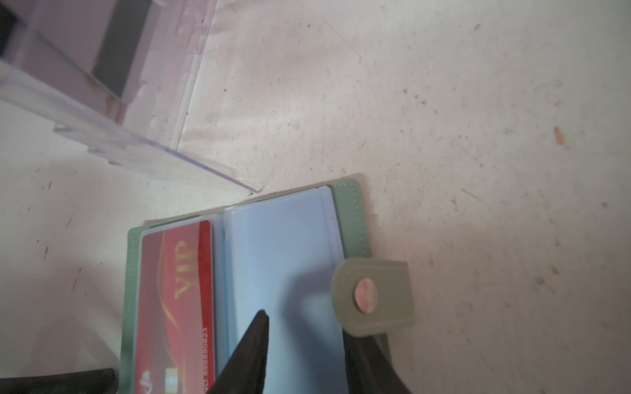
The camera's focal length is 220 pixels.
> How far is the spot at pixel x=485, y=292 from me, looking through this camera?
0.088 meters.
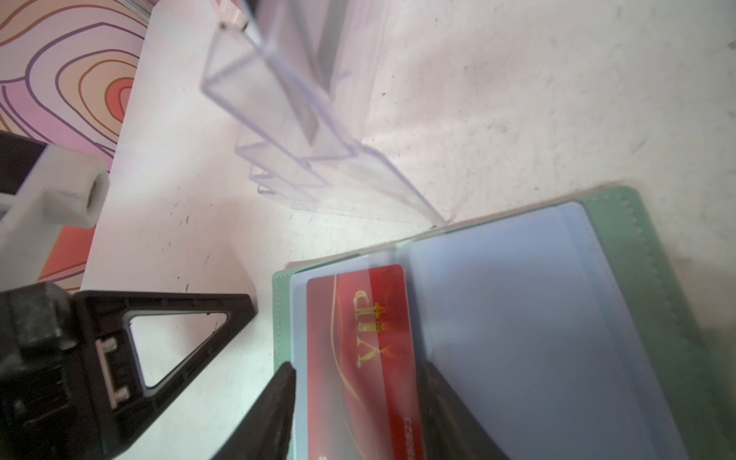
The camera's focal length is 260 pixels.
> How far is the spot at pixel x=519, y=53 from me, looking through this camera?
0.109 meters.
